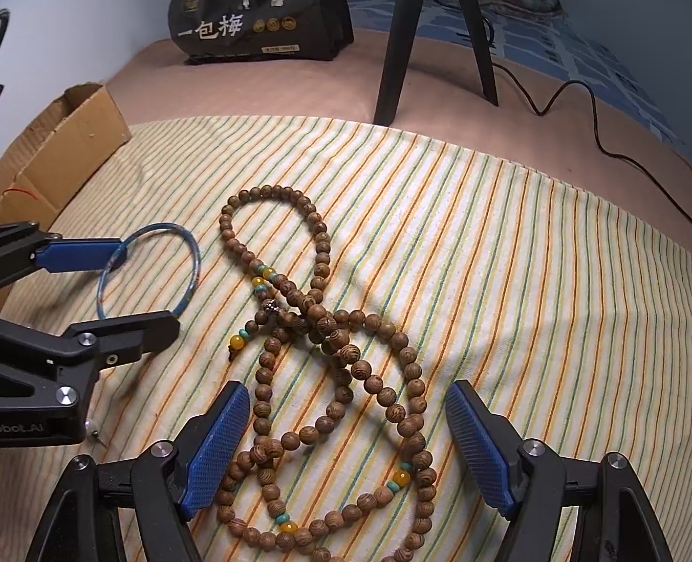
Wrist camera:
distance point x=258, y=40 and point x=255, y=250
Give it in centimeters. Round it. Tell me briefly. From point x=258, y=40 to point x=255, y=250 it is 29cm.
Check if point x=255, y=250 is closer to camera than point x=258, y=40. yes
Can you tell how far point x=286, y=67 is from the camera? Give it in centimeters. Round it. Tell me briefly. From where the picture was taken, point x=286, y=67 is about 27cm away.
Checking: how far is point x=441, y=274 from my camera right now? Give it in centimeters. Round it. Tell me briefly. In camera coordinates, point x=441, y=274 has a depth of 13cm.
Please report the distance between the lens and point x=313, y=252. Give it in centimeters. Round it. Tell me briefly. The distance between the lens and point x=313, y=252 is 14cm.
